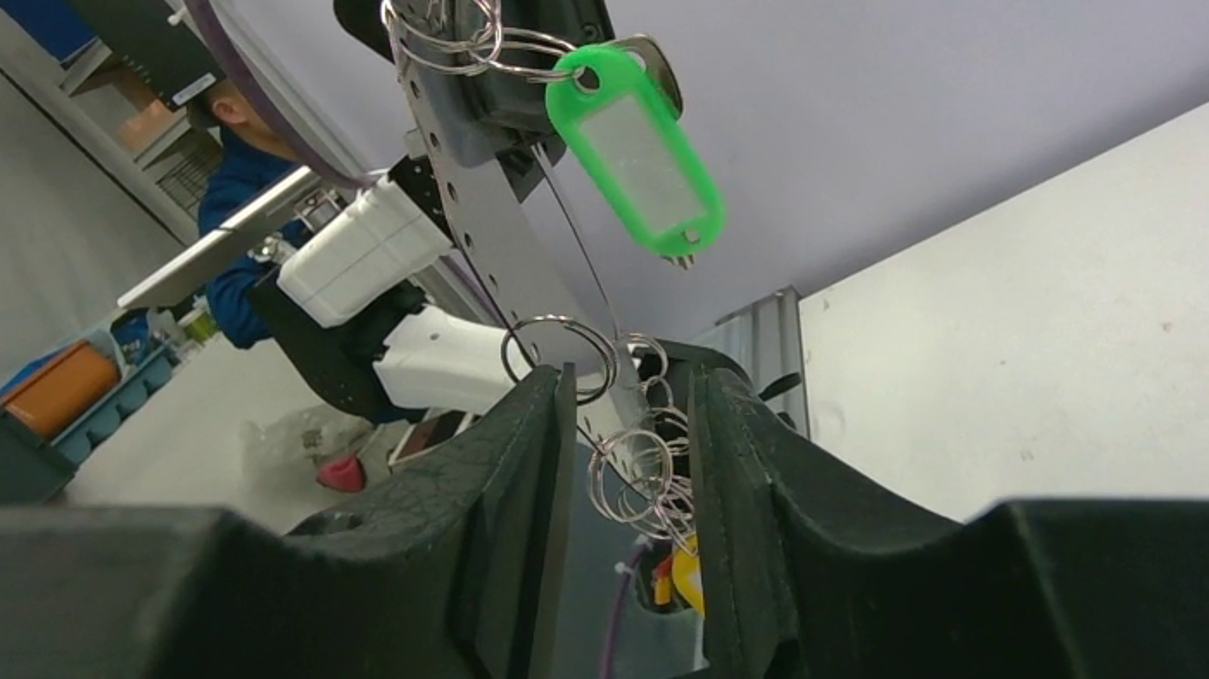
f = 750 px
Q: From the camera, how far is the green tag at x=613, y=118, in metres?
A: Its depth is about 0.14 m.
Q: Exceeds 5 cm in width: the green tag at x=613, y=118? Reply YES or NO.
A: NO.
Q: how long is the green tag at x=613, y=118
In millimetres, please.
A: Probably 46 mm.
